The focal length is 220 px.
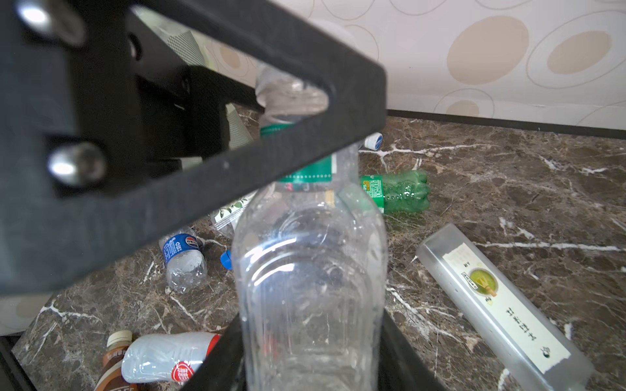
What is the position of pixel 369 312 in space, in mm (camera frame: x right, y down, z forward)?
(18, 36, 70)

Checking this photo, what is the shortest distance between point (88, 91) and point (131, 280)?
564 mm

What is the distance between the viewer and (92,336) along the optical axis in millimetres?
417

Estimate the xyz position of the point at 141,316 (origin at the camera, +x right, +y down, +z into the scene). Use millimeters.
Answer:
(-320, 216, 408)

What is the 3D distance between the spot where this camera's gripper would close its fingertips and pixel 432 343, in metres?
0.277

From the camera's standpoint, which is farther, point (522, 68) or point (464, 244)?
point (522, 68)

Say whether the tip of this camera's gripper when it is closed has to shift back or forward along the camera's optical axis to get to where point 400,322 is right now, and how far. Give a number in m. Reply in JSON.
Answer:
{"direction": "forward", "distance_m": 0.208}

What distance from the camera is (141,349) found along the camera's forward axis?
1.054 ft

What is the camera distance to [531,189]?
334mm

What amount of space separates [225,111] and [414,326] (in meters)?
0.331

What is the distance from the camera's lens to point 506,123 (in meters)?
0.404

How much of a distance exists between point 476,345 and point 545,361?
6.8cm

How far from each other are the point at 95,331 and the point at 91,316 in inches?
1.45

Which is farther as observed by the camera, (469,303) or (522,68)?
(522,68)

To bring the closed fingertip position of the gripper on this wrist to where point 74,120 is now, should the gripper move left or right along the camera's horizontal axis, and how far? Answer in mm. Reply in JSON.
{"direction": "left", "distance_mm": 40}

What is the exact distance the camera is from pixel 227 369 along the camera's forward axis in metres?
0.066

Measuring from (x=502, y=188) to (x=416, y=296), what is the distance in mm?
213

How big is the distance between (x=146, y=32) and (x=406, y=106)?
498 millimetres

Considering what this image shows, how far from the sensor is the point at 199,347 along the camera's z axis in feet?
1.031

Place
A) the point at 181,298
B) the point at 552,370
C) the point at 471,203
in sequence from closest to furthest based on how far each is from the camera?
the point at 552,370 < the point at 471,203 < the point at 181,298

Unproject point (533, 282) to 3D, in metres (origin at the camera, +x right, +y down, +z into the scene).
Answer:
(0.287, 0.109, 0.284)

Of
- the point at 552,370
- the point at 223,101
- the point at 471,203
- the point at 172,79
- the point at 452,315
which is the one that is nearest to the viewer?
the point at 172,79

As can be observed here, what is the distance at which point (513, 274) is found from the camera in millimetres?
294

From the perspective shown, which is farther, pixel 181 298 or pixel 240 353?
pixel 181 298

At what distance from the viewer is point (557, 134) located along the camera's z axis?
14.24 inches

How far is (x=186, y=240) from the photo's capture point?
403 mm

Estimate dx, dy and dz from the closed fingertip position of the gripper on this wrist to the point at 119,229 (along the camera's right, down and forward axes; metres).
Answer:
(-0.034, -0.044, -0.055)
